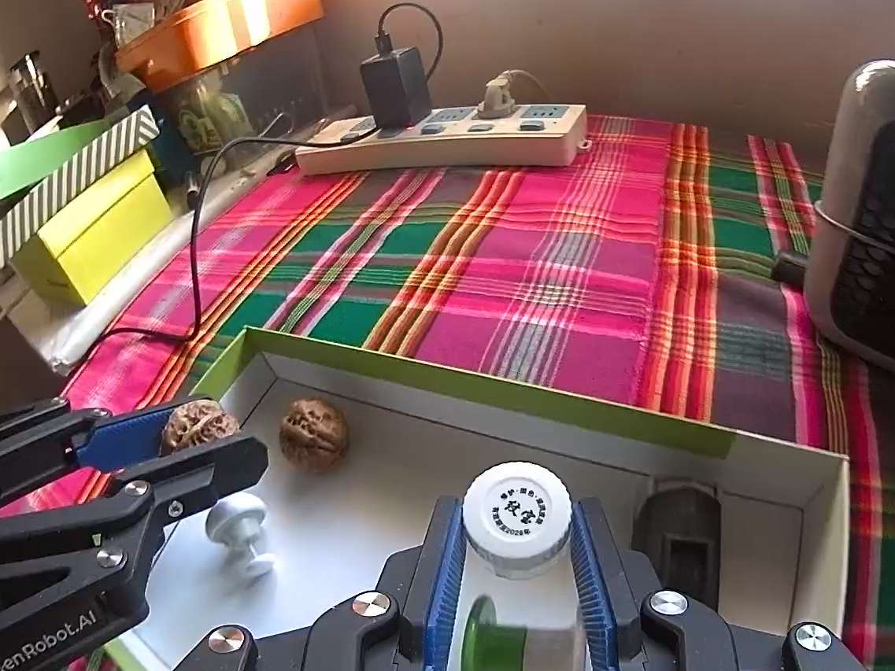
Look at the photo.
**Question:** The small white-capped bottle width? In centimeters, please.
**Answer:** 2.7 centimetres

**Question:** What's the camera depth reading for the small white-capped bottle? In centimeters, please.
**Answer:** 11.2 centimetres

